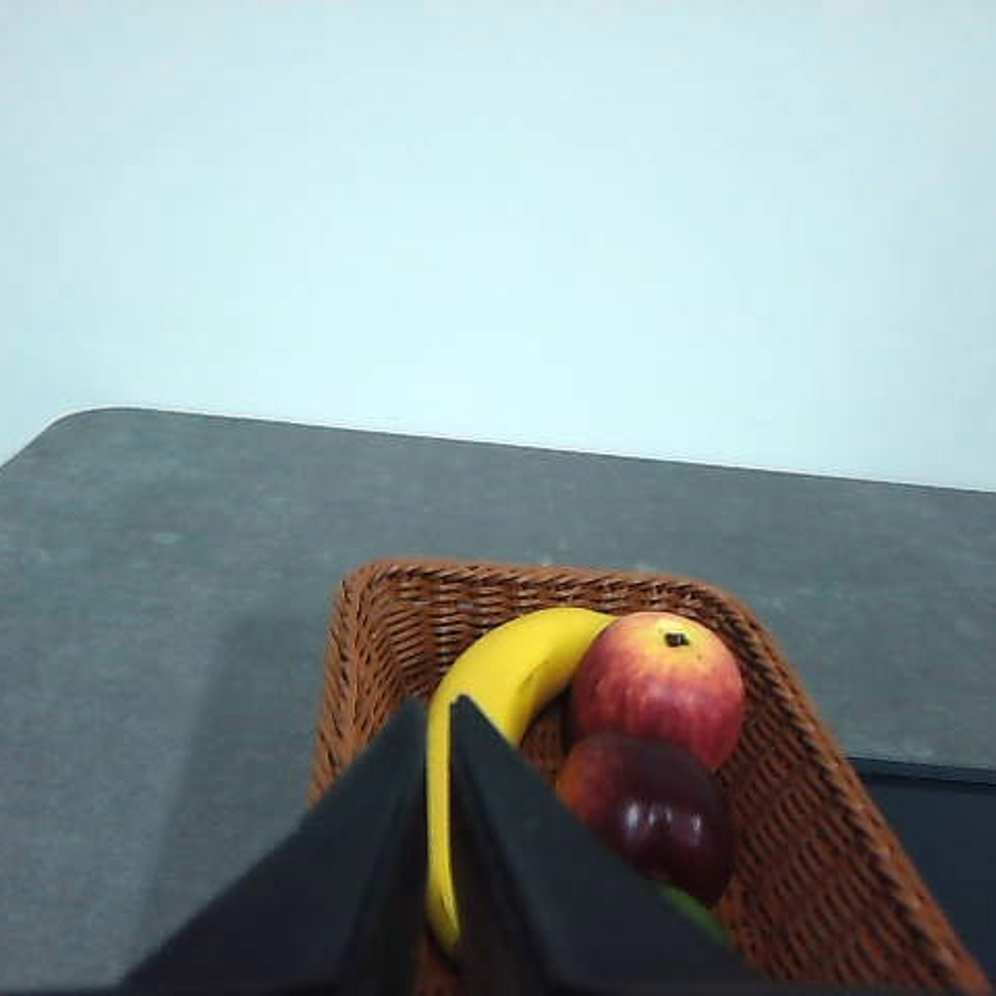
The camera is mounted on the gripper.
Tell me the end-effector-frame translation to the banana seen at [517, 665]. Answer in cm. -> The hand-frame displacement from the fingertips to the banana seen at [517, 665] is 3.2 cm to the right, 13.3 cm down and 24.0 cm forward.
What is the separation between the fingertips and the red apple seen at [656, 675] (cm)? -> Looks like 26.0 cm.
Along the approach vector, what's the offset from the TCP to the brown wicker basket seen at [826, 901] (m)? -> Looks like 0.145 m.
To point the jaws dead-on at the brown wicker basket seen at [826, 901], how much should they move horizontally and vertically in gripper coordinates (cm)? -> Move the gripper 12.9 cm to the right and 16.6 cm down.
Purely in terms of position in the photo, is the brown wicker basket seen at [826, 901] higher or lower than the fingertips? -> The brown wicker basket seen at [826, 901] is lower in the photo.
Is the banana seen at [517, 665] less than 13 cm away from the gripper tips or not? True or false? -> false
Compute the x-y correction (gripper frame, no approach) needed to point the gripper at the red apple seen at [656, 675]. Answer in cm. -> To center the red apple seen at [656, 675] on the tool axis, the gripper moves 8.3 cm to the right and 12.1 cm down.
